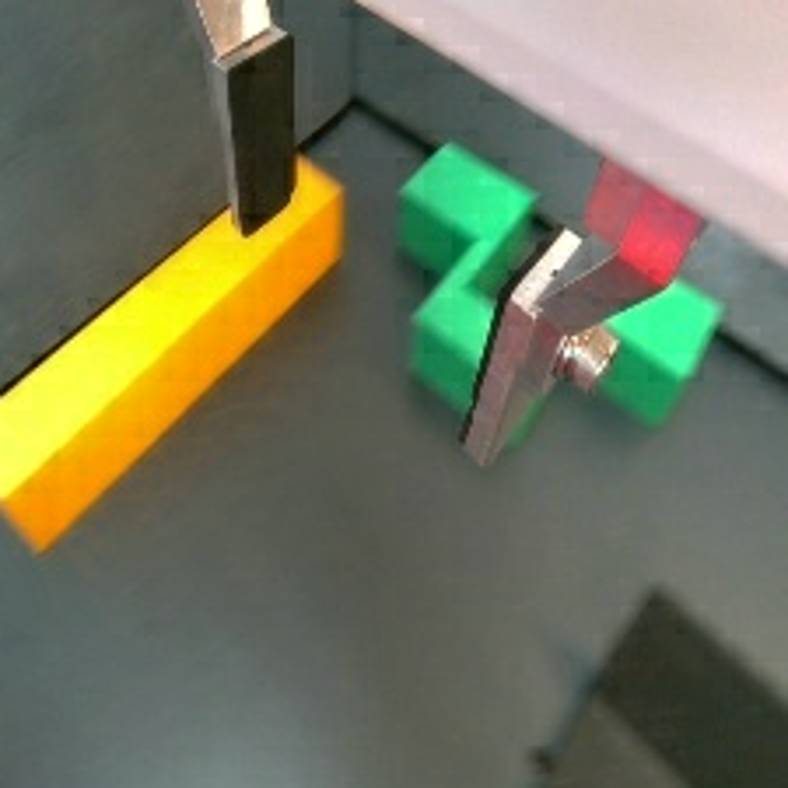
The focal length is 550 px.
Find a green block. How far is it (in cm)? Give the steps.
Position in the image: (457, 201)
Edge pixels: (409, 186), (513, 250)
Apparent size = sqrt((513 - 409)**2 + (250 - 186)**2) = 122 px
Real size ~ 6.3 cm
Distance = focal length * real size / apparent size = 550 * 6.3 / 122 = 28.4 cm
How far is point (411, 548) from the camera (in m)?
0.240
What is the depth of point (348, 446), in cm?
26.6
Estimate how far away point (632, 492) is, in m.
0.251
